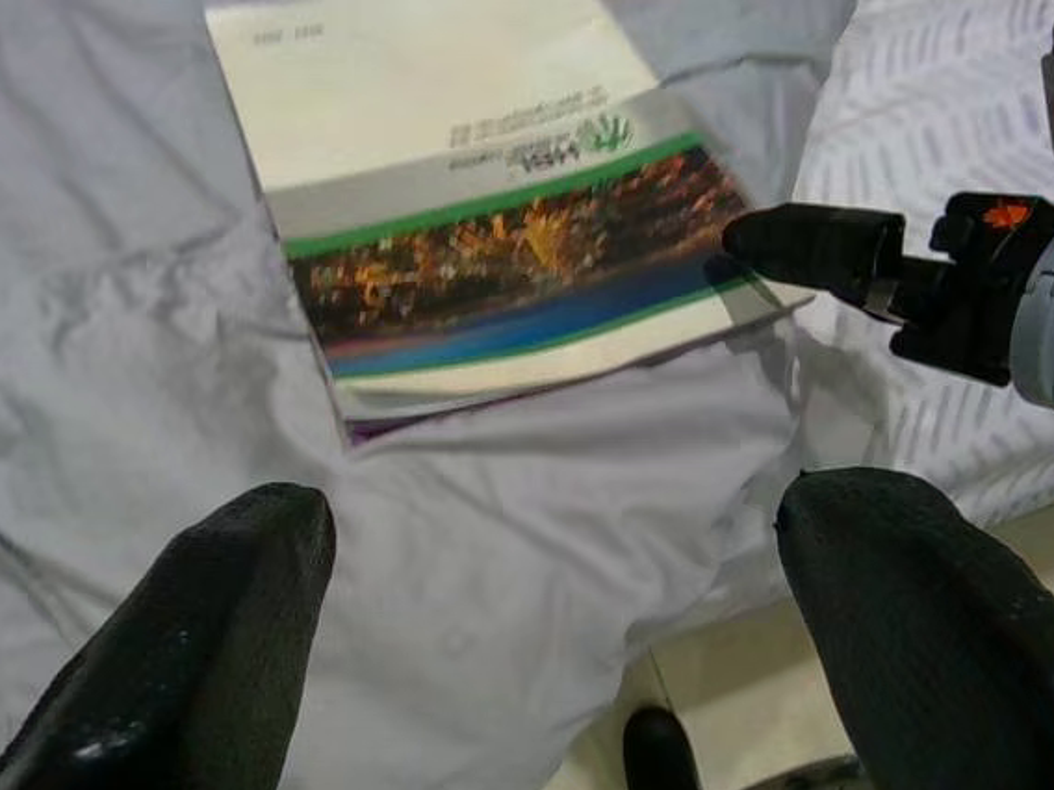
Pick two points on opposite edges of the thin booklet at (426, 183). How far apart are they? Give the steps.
True size ≈ 20.1 cm
Endpoints: (279, 231), (679, 101)
Apparent size = √((679 − 279)² + (231 − 101)²) = 421 px
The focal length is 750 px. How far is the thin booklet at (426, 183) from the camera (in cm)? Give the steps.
Depth = focal length × true size / apparent size = 750 × 20.1 / 421 = 35.8 cm
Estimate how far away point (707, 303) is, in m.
0.32
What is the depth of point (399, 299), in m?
0.31
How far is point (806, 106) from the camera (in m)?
0.39
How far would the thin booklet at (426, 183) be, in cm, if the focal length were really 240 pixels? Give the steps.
Depth = focal length × true size / apparent size = 240 × 20.1 / 421 = 11.5 cm
